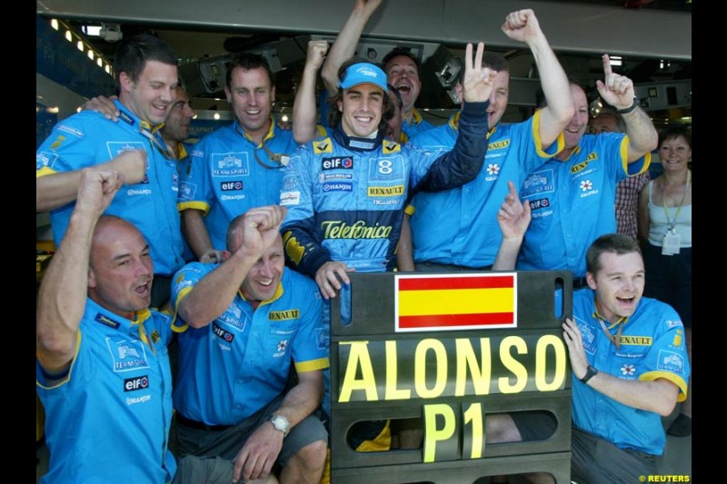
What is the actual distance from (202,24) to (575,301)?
86.9 inches

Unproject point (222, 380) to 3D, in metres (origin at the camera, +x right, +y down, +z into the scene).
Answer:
(-0.52, 0.51, 2.44)

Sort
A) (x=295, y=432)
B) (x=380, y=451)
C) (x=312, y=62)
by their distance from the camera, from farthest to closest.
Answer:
(x=312, y=62) → (x=295, y=432) → (x=380, y=451)

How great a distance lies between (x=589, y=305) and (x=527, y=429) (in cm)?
70

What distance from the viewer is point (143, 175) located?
7.16 feet

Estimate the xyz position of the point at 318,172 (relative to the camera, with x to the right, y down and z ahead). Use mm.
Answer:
(-179, -279, 2619)

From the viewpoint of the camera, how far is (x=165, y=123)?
369cm

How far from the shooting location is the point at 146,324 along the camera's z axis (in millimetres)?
2268

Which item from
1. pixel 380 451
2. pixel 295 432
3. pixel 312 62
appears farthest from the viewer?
pixel 312 62

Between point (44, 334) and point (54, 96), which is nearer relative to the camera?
point (44, 334)

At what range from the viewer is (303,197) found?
2578mm

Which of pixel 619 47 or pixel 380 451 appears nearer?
pixel 380 451

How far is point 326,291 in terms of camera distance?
1.92 metres

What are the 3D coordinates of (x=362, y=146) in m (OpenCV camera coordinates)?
(-0.01, -0.38, 2.63)

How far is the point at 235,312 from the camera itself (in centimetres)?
244

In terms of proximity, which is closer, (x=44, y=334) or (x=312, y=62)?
(x=44, y=334)

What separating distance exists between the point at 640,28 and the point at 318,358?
2823mm

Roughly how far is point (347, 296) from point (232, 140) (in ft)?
5.01

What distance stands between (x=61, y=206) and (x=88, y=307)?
45 centimetres

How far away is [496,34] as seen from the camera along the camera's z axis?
3.63 meters

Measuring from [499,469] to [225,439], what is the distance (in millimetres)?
1088

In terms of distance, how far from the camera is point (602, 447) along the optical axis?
2.45 m

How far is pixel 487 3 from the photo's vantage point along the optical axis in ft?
11.8
